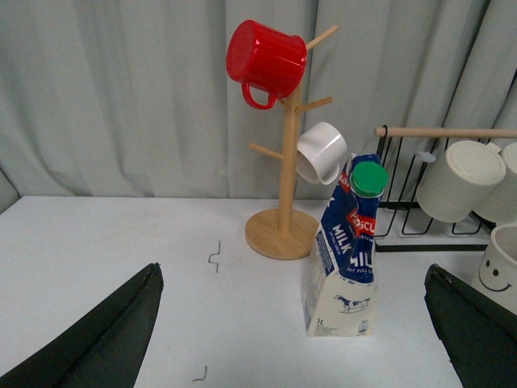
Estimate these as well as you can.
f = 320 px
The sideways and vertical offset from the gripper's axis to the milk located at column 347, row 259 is 77 mm to the right and 135 mm down.
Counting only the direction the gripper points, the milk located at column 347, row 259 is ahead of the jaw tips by 160 mm.
